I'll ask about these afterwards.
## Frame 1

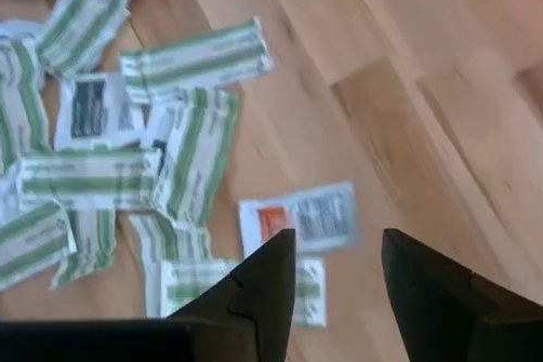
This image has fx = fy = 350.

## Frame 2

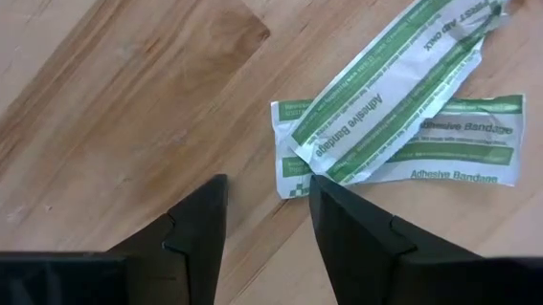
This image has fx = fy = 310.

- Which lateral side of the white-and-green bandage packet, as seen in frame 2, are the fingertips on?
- Left
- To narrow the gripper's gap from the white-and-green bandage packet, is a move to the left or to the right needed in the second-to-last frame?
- Left
